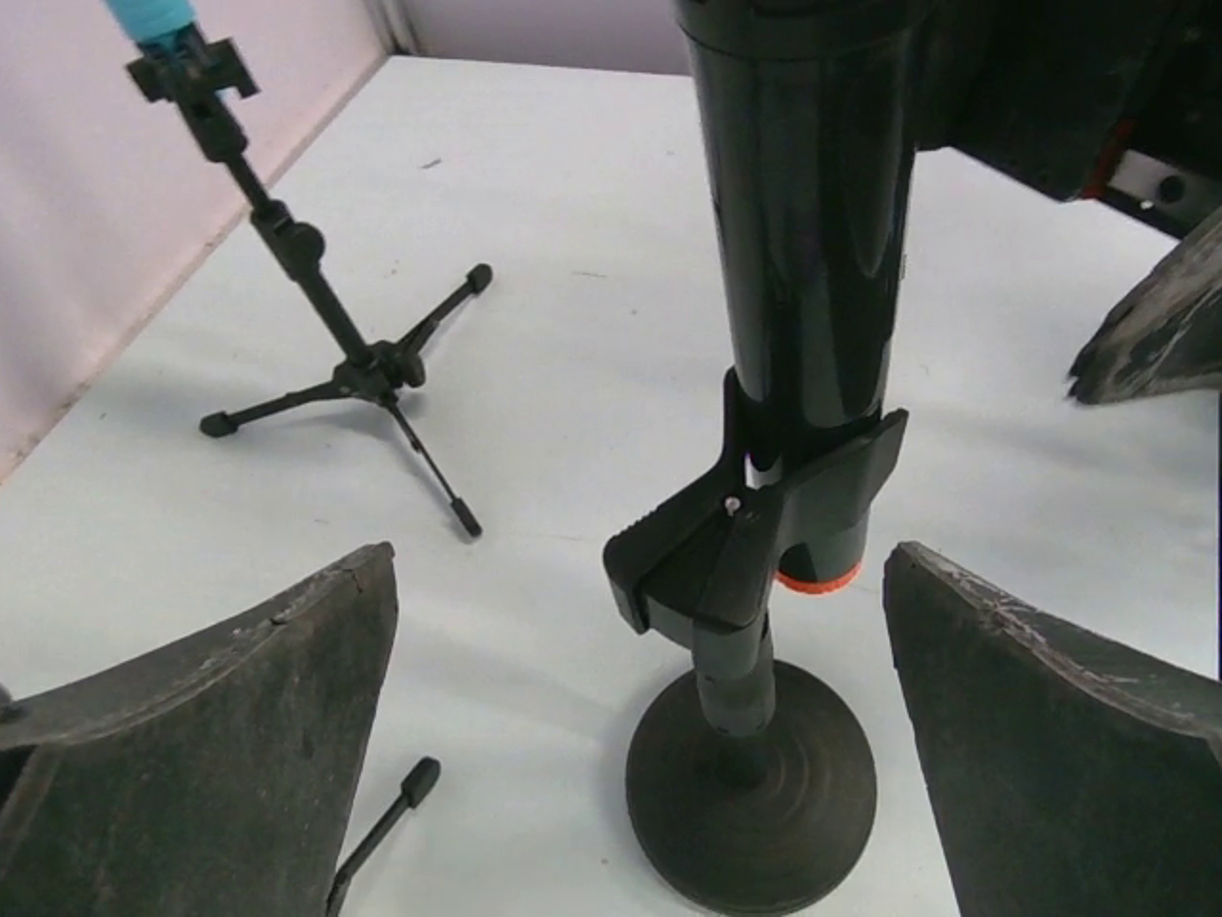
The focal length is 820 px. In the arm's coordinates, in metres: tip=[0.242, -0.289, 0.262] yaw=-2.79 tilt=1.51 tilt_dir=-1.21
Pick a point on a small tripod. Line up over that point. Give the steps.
Small tripod: pixel (186, 71)
Spot straight below the gripper: (731, 848)
Error right in the picture ≈ -0.200 m
Error up in the picture ≈ 0.265 m
Picture right, in the arm's axes = (cos(yaw), sin(yaw)) = (cos(-2.79), sin(-2.79)) = (-0.939, -0.344)
Picture up, in the arm's axes = (-sin(yaw), cos(yaw)) = (0.344, -0.939)
Move = error right × picture right + error up × picture up = -0.200 × (-0.939, -0.344) + 0.265 × (0.344, -0.939) = (0.279, -0.180) m
New position = tip + move = (0.242, -0.289) + (0.279, -0.180) = (0.521, -0.469) m
Distance to move = √(0.279² + (-0.180)²) = 0.332 m
Already lined up (within 0.02 m)? 0.332 ≥ 0.02, so no
